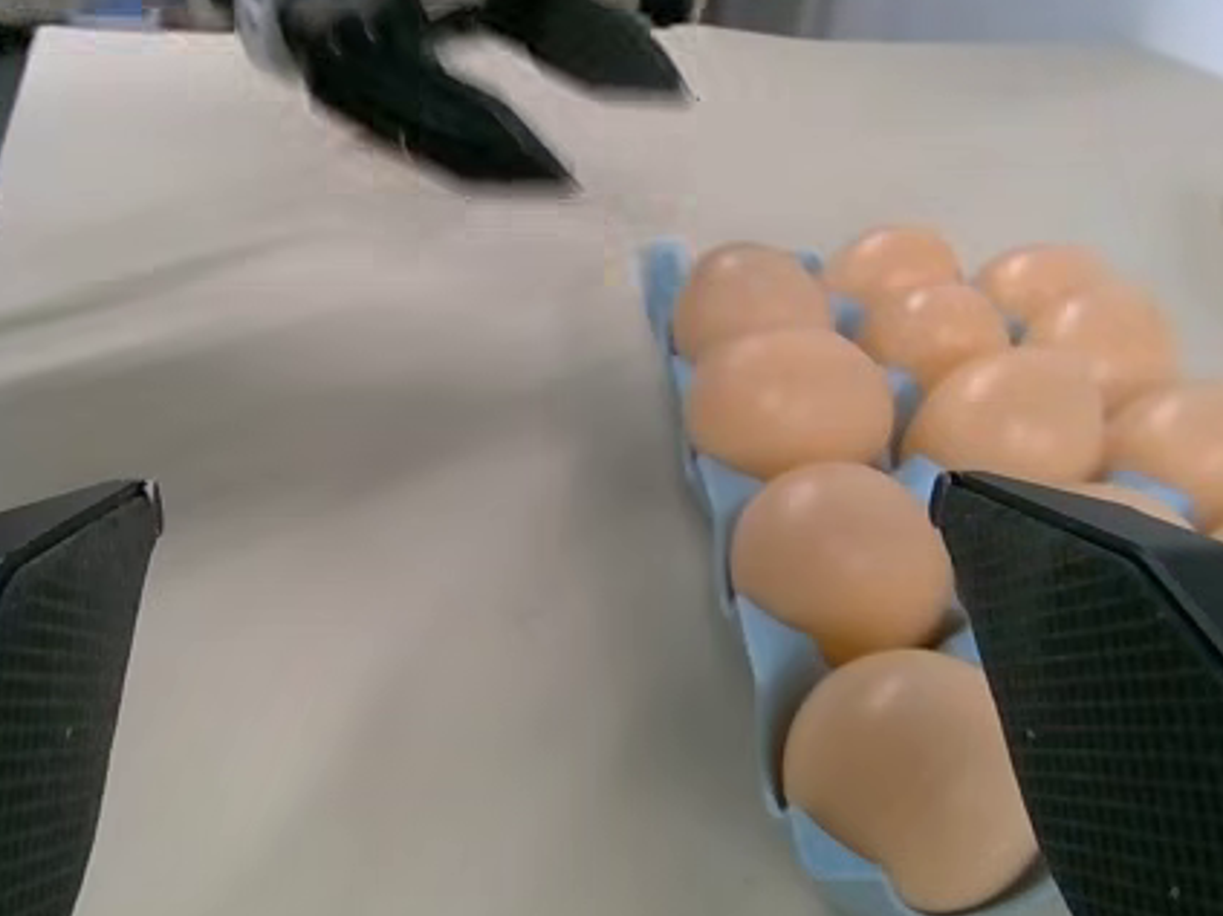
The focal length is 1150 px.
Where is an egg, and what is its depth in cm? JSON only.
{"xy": [894, 755], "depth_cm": 18.6}
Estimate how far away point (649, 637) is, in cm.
25.7
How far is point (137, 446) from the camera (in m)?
0.317
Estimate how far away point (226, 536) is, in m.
0.284
